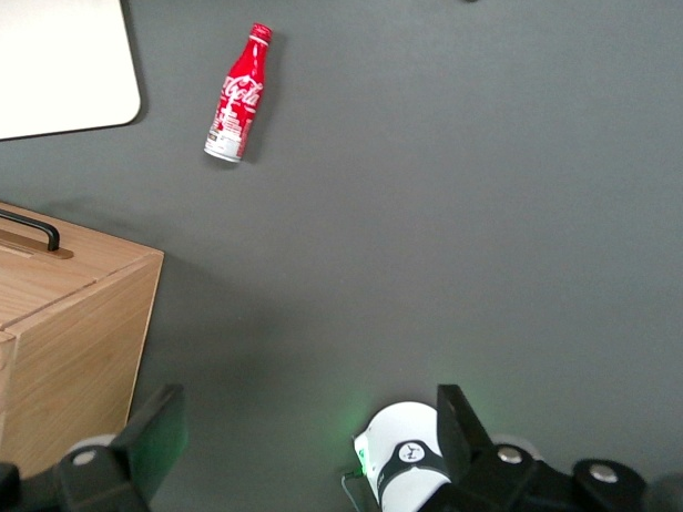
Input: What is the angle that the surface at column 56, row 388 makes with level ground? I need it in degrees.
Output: approx. 87 deg
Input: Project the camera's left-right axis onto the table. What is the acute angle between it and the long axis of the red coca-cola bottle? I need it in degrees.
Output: approx. 69 deg
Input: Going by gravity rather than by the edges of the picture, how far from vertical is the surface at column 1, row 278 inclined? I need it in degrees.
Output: approx. 2 deg
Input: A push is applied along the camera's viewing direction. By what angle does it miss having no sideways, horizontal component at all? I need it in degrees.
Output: approx. 15 deg
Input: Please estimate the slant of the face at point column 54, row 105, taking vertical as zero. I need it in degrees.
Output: approx. 90 deg
